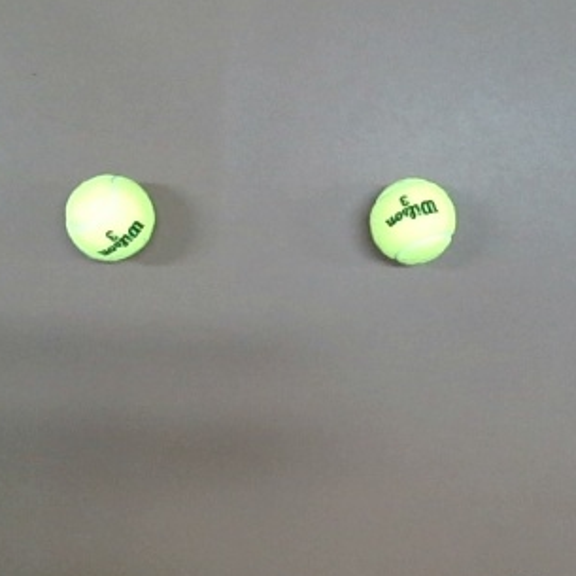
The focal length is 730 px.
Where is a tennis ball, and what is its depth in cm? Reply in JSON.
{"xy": [108, 208], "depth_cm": 55.3}
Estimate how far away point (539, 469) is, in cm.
65.0
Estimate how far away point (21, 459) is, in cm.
64.6
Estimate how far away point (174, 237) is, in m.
0.62
